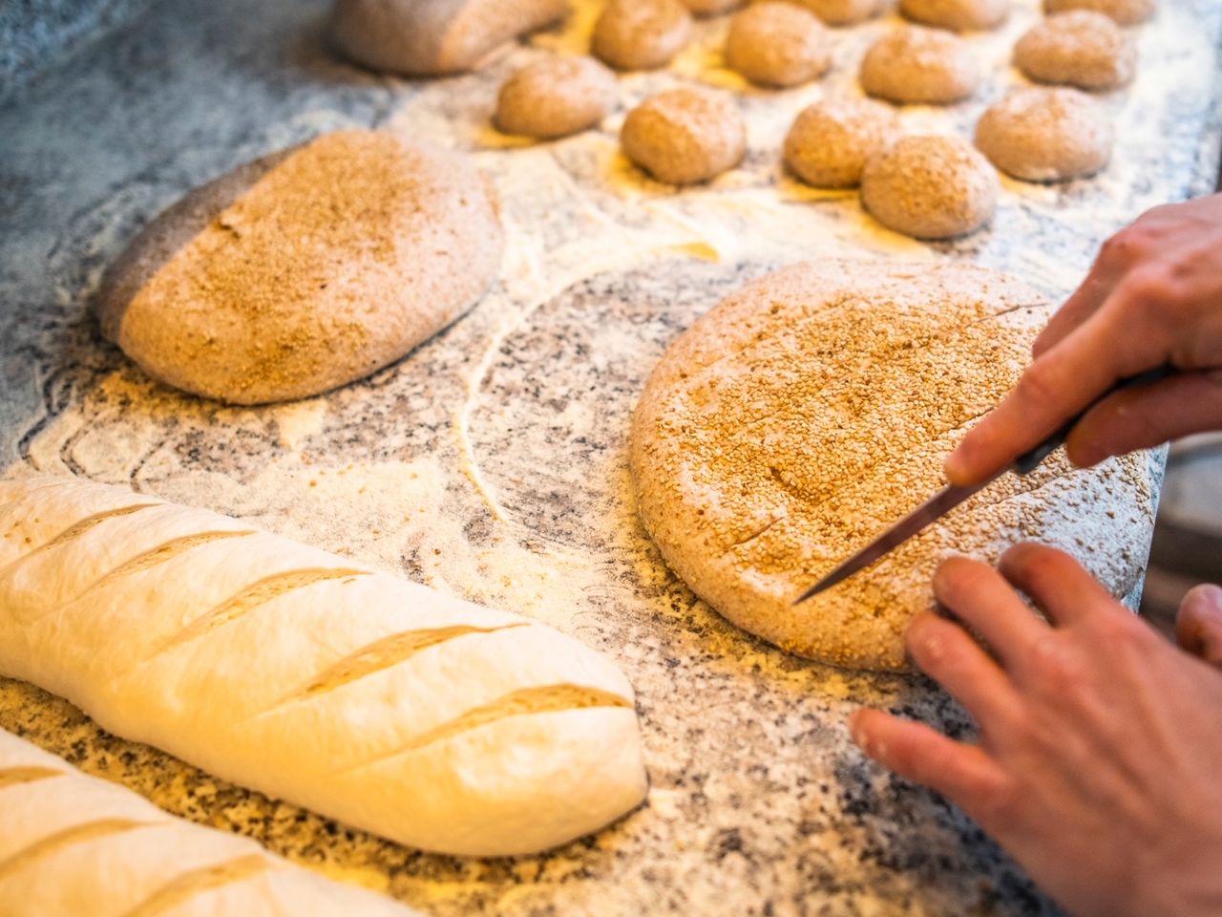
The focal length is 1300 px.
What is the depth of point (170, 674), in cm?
47.1
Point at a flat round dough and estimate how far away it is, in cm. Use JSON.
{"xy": [853, 451], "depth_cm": 52.8}
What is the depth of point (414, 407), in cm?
61.1
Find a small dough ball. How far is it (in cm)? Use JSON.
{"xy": [1046, 135], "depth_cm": 69.8}
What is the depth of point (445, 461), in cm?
58.4
